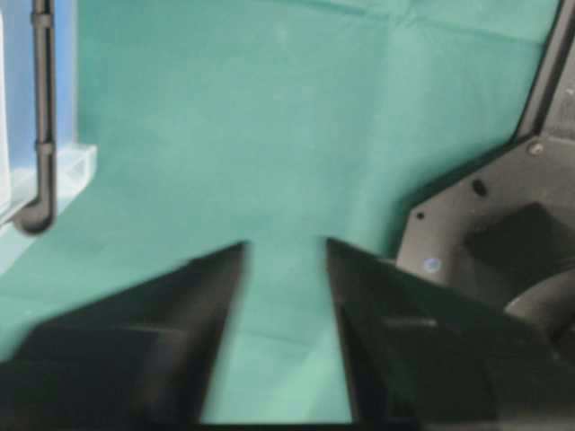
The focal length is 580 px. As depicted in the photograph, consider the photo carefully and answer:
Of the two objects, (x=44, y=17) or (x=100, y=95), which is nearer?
(x=44, y=17)

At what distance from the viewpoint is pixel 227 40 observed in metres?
0.356

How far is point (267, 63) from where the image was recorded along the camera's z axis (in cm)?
36.1

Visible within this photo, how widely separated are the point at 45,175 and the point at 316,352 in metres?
0.245

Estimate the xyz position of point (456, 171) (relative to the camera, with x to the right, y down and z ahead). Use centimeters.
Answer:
(11.4, -3.6, 38.5)

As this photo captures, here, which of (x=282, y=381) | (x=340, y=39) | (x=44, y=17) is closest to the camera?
(x=44, y=17)

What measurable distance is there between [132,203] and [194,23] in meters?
0.130

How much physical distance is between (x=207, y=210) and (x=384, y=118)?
13.5 centimetres

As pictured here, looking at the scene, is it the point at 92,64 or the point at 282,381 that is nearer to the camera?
the point at 92,64

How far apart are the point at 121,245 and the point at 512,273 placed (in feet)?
0.870

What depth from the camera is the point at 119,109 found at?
0.378 metres

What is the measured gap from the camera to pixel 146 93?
0.373 metres

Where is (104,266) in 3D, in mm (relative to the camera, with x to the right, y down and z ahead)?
(-132, 30, 428)

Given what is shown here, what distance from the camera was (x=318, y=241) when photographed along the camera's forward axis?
0.412 metres

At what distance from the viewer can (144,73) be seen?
367 mm

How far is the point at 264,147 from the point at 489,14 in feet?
0.517

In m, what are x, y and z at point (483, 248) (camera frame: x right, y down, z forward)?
(0.133, 0.015, 0.388)

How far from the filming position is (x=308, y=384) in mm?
466

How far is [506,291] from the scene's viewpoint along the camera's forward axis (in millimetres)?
353

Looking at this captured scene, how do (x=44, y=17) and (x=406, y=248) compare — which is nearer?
(x=44, y=17)

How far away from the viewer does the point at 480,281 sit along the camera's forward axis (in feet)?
1.242

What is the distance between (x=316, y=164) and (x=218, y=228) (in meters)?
0.083

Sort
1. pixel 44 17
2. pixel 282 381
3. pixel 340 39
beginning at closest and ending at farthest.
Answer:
pixel 44 17 → pixel 340 39 → pixel 282 381
